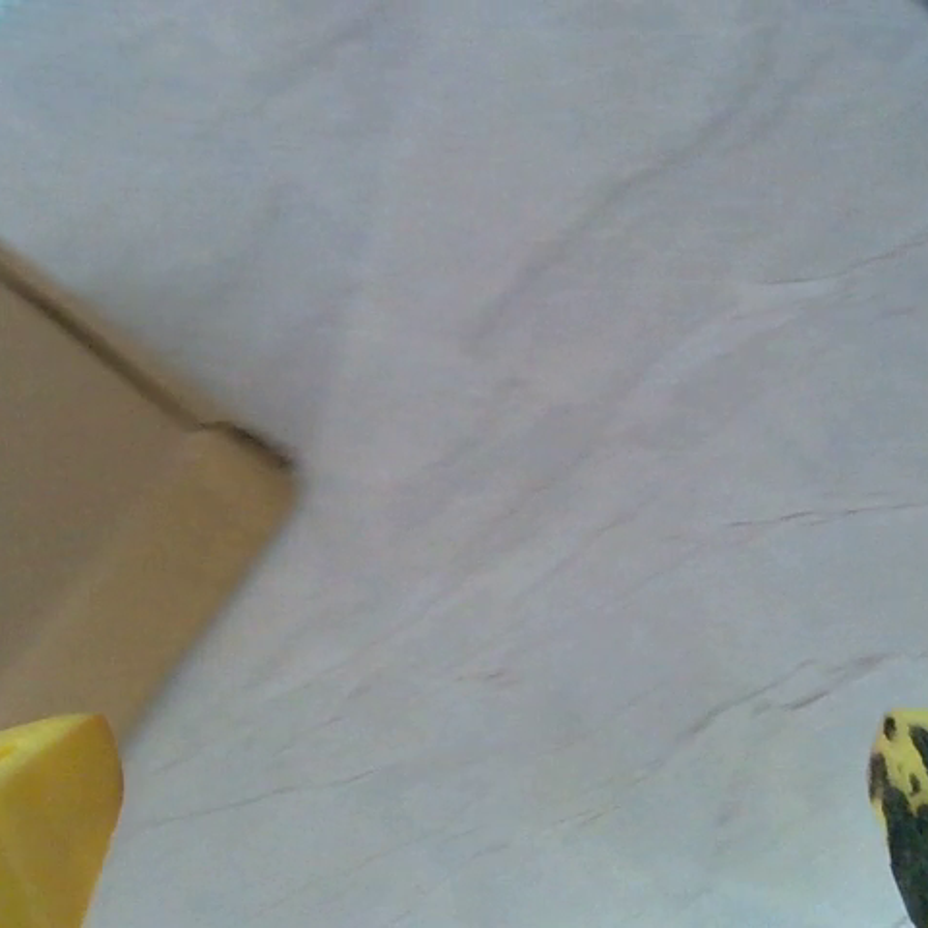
**Question:** The brown cardboard paper box near (70, 511) closer than 140 millimeters to the fingertips?
**Answer:** Nope.

